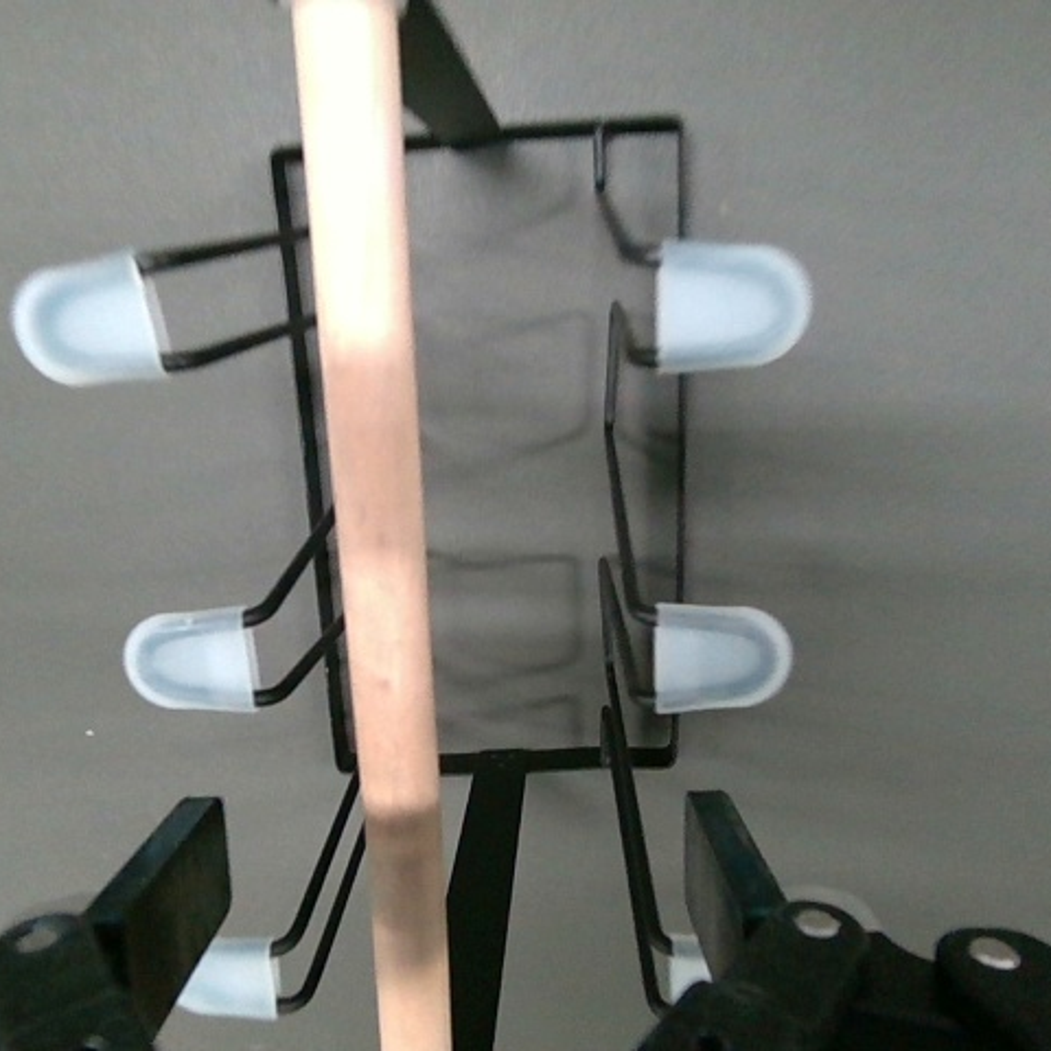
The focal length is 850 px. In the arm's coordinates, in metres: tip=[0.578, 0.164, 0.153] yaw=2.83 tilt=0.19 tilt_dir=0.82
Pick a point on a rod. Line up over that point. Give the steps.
Rod: pixel (347, 38)
Where the gripper would land: (459, 855)
Error right in the picture ~ -0.001 m
Error up in the picture ~ 0.131 m
Picture right, in the arm's axes = (cos(yaw), sin(yaw)) = (cos(2.83), sin(2.83)) = (-0.952, 0.307)
Picture up, in the arm's axes = (-sin(yaw), cos(yaw)) = (-0.307, -0.952)
Move = error right * picture right + error up * picture up = -0.001 * (-0.952, 0.307) + 0.131 * (-0.307, -0.952) = (-0.039, -0.125) m
Goal = tip + move = (0.578, 0.164) + (-0.039, -0.125) = (0.539, 0.039) m
Distance to move = sqrt((-0.039)**2 + (-0.125)**2) = 0.131 m
Lined up to begin with (within 0.02 m)? 0.131 >= 0.02, so no
